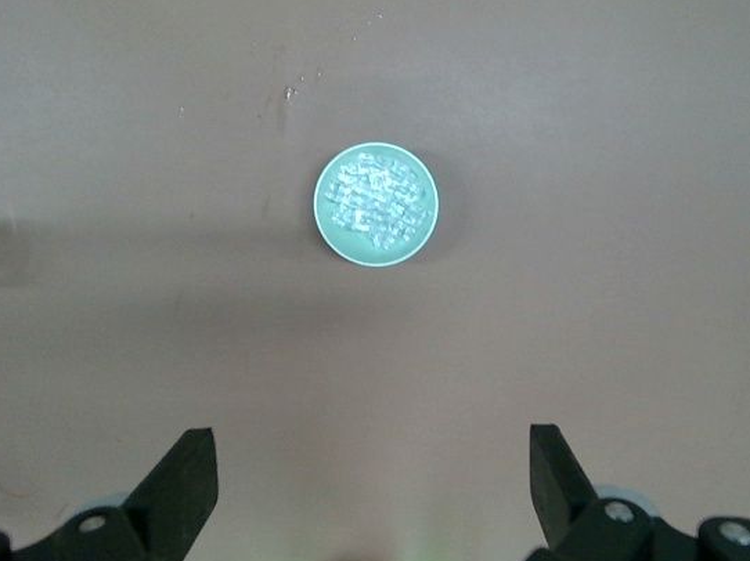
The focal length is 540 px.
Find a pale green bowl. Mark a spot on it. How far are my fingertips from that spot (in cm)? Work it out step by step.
Where the fingertips would meet: pixel (373, 436), depth: about 16.4 cm
Pale green bowl: pixel (354, 246), depth: about 61.4 cm
Ahead = object depth - fingertip depth = 61.4 - 16.4 = 45.0 cm
Right of the fingertips: about -5.0 cm
Down from the fingertips: about -5.4 cm
Total distance = sqrt(ahead^2 + right^2 + down^2) = sqrt(45.0^2 + (-5.0)^2 + (-5.4)^2) = 45.6 cm
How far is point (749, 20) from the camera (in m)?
0.606
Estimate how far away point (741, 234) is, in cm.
64.8
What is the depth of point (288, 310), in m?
0.651
